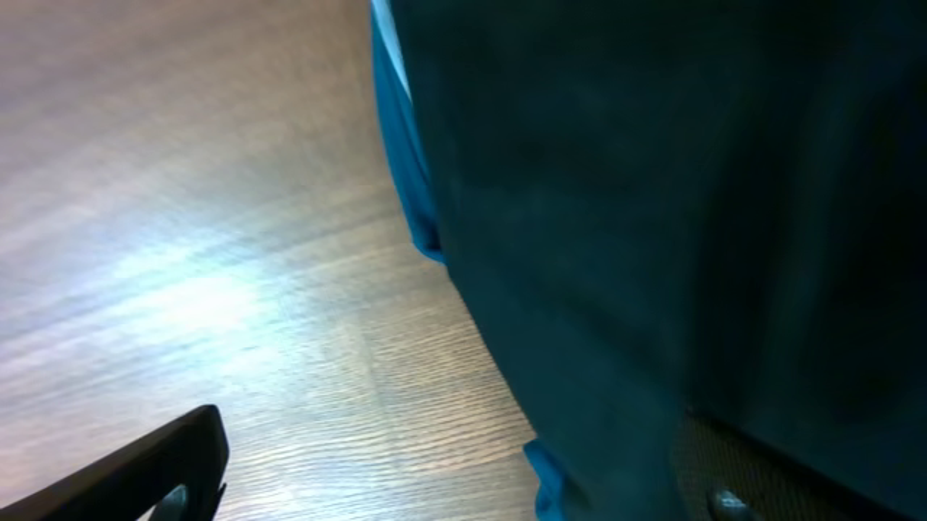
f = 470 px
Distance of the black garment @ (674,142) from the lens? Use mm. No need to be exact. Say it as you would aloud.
One hundred forty-four millimetres.
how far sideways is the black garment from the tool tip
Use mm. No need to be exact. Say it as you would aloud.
Right sixty-six millimetres.
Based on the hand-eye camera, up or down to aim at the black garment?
Up.
